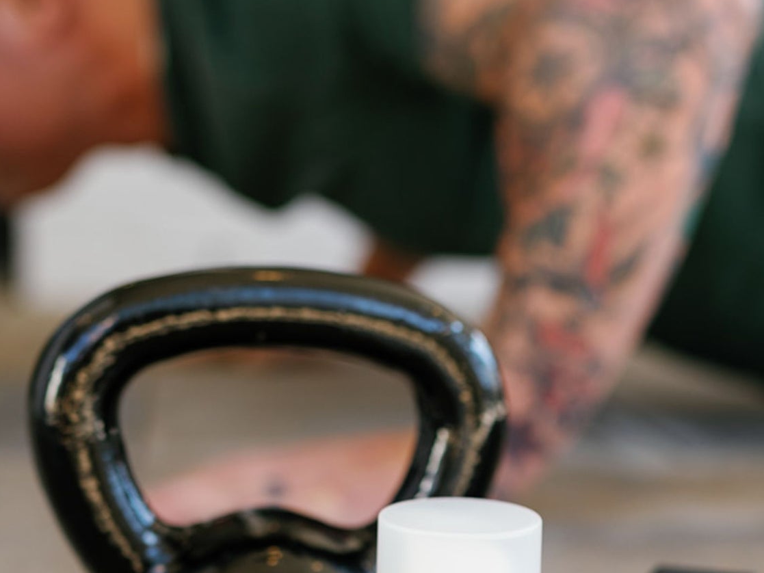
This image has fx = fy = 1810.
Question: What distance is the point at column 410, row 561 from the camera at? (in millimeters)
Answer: ~489 mm.

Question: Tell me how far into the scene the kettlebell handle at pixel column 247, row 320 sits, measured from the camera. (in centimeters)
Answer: ~55.0 cm.

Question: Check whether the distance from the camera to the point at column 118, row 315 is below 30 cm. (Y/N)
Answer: N.

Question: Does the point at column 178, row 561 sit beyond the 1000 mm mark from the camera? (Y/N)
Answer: N.

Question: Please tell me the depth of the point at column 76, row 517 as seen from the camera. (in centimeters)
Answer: ~55.8 cm.

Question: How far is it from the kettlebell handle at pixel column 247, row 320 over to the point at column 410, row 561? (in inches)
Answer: ~4.1 in.

